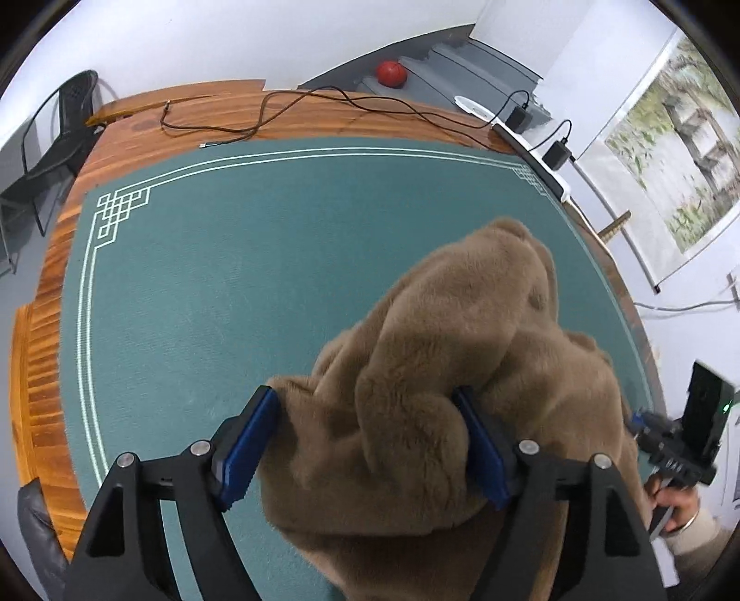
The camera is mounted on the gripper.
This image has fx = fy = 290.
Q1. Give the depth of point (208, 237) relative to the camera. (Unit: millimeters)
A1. 211

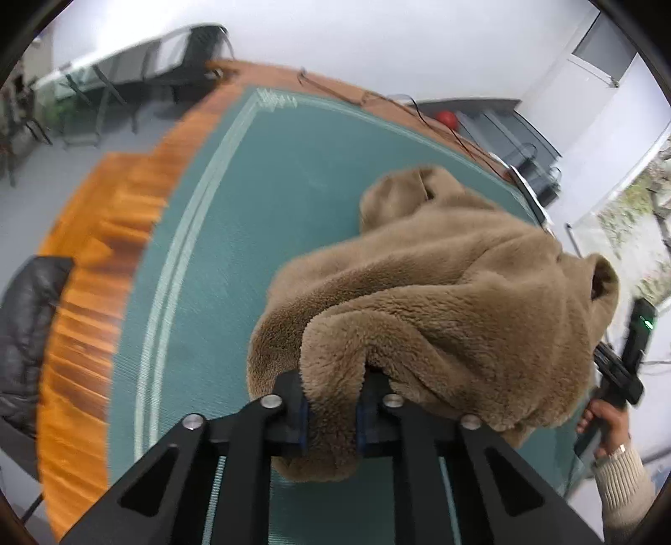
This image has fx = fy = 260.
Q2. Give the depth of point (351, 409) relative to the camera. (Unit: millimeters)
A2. 85

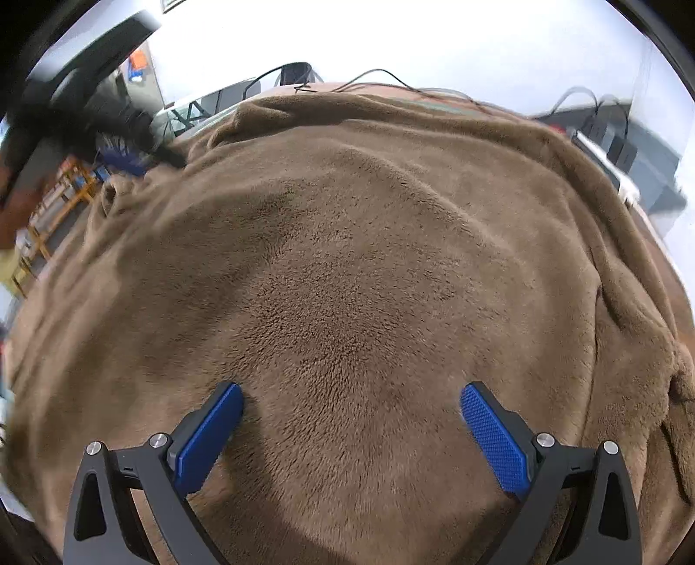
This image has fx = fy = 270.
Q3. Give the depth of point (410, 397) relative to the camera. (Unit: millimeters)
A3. 117

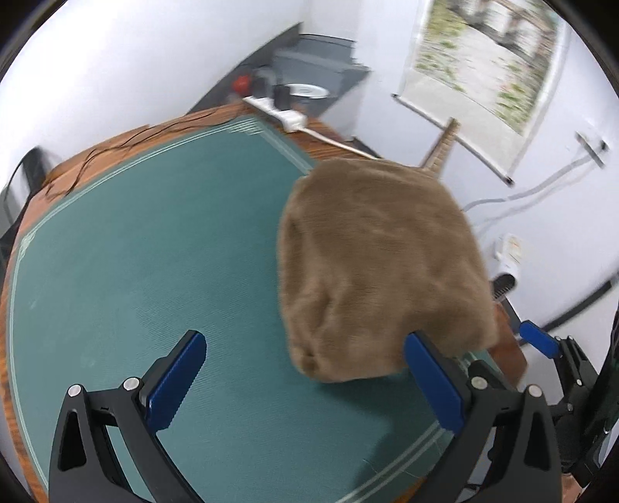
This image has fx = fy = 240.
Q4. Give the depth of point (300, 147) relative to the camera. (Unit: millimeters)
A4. 513

